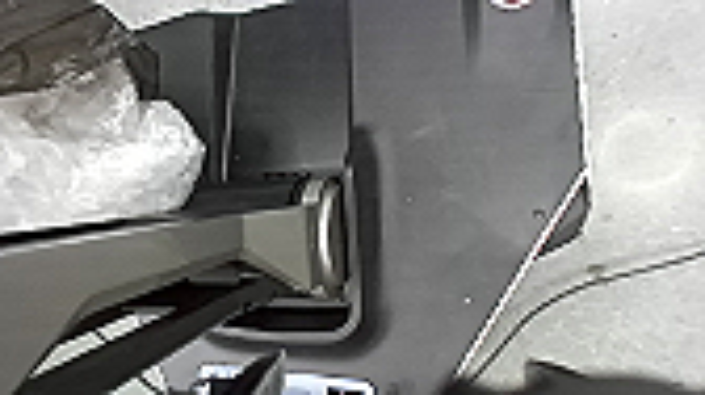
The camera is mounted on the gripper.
Q1. Camera distance of the surface at [656, 271]? Tell me briefly.
A1. About 61.7 centimetres.

Q2. Please estimate how far the surface at [253, 233] lies from the surface at [60, 300]. Tell me briefly.
A2. roughly 13.3 centimetres

Q3. Depth-wise, which is further back, the surface at [300, 123] or the surface at [253, 233]? Tell me briefly.
A3. The surface at [300, 123] is further.

Q4. Give the depth of the surface at [56, 191] relative to the camera. Tell me briefly.
A4. Around 30.4 centimetres.

Q5. What's the 3D distance the surface at [56, 191] to the surface at [656, 271]? Tell me briefly.
A5. Looks like 80.7 centimetres.

Q6. How far do you reckon the surface at [413, 334] is from the surface at [94, 52]? Tell me briefly.
A6. It comes to 42.7 centimetres.

Q7. nearer the camera? the surface at [413, 334] or the surface at [94, 52]
Tell me briefly.
A7. Looks like the surface at [94, 52].

